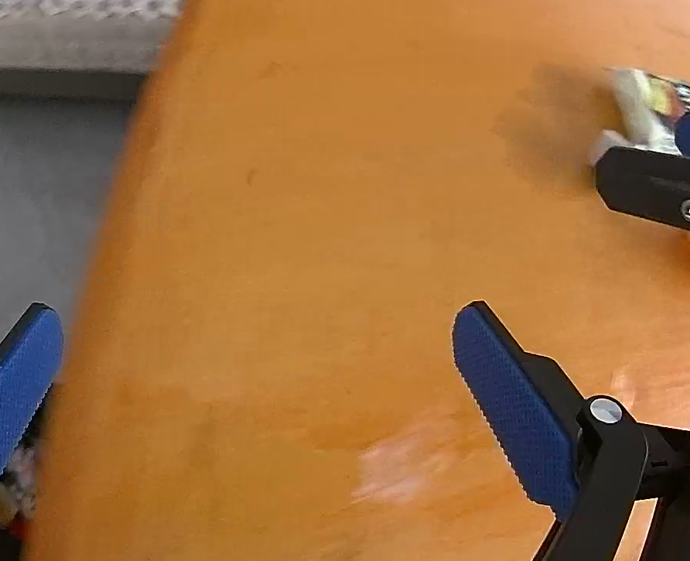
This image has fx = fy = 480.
I need the depth offset of the surface at x=16, y=166 relative to the snack bag at x=644, y=104, please.
27.2in
Please verify whether the lens is less than 5in from the wooden table at x=335, y=159. True or false?
false
Could you estimate how far the surface at x=350, y=145 is from the camera?
9.6in
nearer the camera? the surface at x=166, y=360 or the surface at x=595, y=309
the surface at x=166, y=360
